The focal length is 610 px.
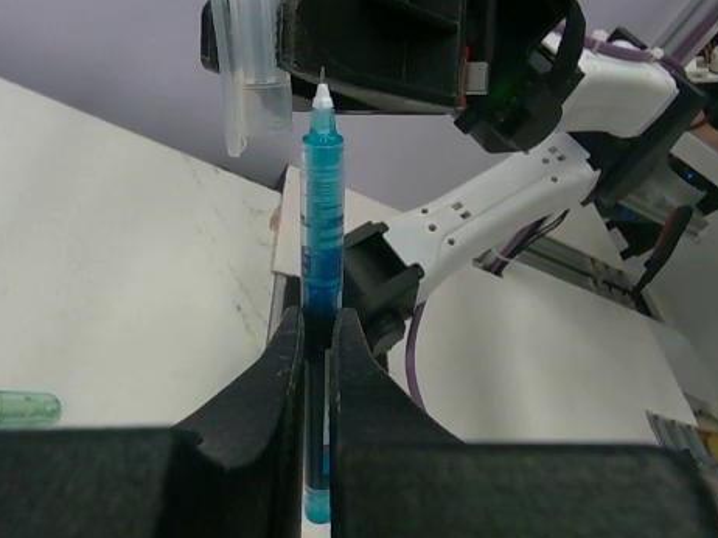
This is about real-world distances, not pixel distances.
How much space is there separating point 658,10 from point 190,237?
0.547 metres

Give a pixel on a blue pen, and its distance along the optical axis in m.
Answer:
[322,230], 0.132 m

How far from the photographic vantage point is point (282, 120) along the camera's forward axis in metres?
0.123

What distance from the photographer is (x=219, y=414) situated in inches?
3.49

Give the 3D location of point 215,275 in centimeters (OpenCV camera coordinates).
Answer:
(-13.8, 0.6, 58.1)

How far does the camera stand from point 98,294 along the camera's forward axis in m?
0.501

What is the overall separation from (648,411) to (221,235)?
1.925 ft

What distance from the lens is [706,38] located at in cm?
62.6

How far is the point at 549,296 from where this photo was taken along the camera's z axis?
34.24 inches

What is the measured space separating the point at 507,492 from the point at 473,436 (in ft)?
1.947

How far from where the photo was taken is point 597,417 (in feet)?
2.384

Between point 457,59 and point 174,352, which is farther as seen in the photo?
point 174,352

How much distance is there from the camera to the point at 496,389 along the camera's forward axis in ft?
2.183

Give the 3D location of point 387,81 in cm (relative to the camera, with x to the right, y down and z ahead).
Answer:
(0.8, -5.0, 15.9)

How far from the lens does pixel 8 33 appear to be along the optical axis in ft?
2.093

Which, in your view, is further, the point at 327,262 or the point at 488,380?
the point at 488,380

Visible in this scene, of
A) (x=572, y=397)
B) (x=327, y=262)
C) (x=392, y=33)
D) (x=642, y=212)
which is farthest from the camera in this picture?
(x=642, y=212)

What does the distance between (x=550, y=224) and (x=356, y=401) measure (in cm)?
72.9

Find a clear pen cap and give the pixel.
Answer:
[243,36]
